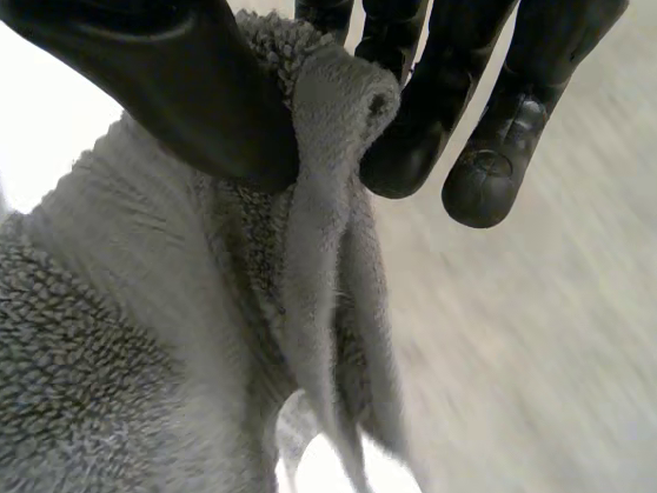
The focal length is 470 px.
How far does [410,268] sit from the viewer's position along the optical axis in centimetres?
60.2

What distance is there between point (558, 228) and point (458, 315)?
0.510 feet

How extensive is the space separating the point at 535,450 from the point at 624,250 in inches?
9.67

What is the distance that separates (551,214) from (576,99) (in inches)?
5.43

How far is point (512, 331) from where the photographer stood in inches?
21.51

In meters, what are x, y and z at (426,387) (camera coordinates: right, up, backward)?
(0.123, -0.176, -0.584)

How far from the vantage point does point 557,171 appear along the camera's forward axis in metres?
0.535

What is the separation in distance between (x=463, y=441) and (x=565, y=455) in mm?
111

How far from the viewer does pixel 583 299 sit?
1.698ft

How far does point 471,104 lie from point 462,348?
307 mm

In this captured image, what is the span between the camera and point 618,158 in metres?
0.509

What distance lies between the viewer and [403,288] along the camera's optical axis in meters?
0.604

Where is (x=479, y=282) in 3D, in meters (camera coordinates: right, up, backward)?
(0.184, -0.044, -0.565)

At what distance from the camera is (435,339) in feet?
1.914

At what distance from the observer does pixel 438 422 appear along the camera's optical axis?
1.887ft

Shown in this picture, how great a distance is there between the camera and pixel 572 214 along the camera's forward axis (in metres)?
0.527

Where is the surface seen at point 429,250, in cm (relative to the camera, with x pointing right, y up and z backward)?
(12.9, -0.4, -59.3)

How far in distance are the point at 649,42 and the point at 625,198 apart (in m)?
0.176
